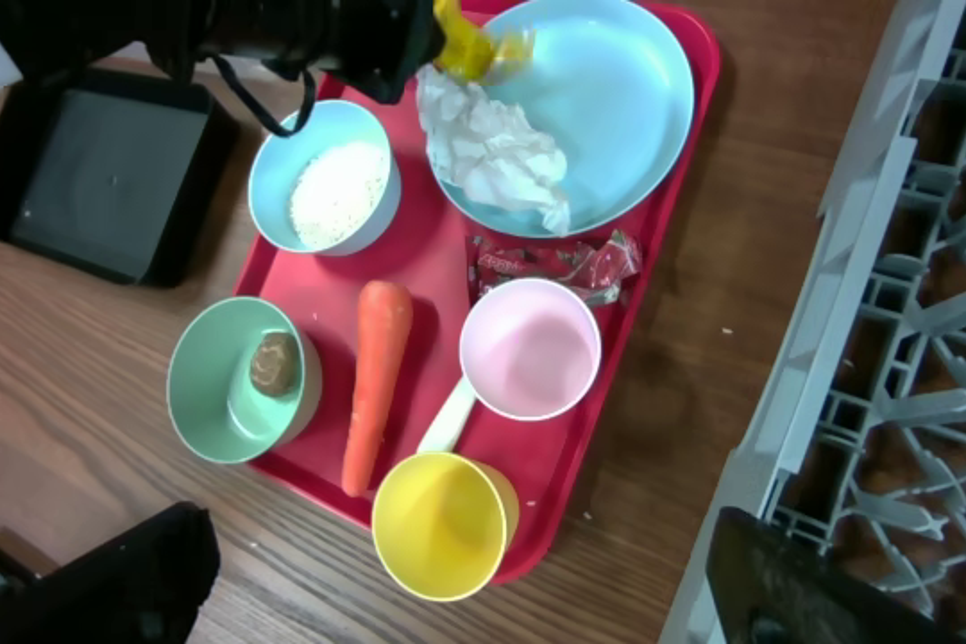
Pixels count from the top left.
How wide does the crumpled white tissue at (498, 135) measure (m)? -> 0.07 m.
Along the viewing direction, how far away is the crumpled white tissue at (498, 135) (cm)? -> 39 cm.
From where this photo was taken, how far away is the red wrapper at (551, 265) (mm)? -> 380 mm.
